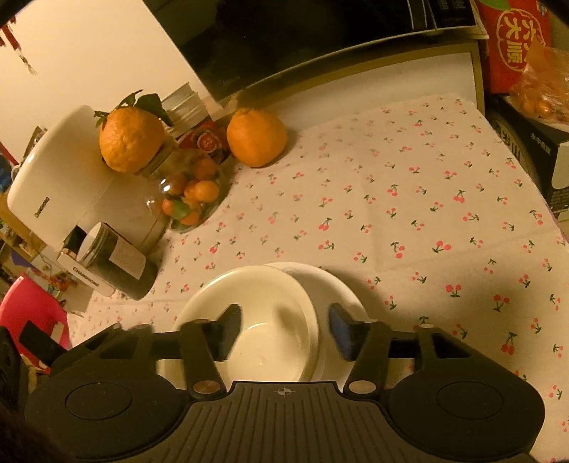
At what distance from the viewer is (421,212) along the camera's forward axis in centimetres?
23.7

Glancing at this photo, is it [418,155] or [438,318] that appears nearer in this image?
[438,318]

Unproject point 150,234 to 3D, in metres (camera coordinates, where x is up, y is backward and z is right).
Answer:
(0.020, -0.420, -0.235)

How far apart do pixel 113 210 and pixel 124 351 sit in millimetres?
375

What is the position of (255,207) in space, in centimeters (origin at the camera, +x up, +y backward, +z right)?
(5.4, -36.4, -4.2)

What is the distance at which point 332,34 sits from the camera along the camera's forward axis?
0.275 meters

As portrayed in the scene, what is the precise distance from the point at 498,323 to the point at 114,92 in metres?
0.906

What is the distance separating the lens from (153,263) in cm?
40.6

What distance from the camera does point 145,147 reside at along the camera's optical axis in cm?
29.8

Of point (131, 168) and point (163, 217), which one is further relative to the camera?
point (163, 217)

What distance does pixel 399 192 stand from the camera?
26.5 cm

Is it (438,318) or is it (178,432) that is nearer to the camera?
(178,432)

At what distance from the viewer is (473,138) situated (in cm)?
25.4

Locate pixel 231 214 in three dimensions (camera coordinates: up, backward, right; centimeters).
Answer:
(4.5, -37.1, -7.7)

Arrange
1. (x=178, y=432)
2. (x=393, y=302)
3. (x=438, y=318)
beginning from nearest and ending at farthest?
(x=178, y=432), (x=438, y=318), (x=393, y=302)

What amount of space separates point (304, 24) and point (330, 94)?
0.142m

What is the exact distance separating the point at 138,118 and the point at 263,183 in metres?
0.206

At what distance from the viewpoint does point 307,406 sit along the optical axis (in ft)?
0.166

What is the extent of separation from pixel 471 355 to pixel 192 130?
461mm

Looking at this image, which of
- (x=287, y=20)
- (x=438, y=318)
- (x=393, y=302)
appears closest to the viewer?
(x=438, y=318)

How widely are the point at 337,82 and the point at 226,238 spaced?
1.022ft

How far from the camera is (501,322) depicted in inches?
5.75

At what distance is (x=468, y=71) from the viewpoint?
0.986 feet
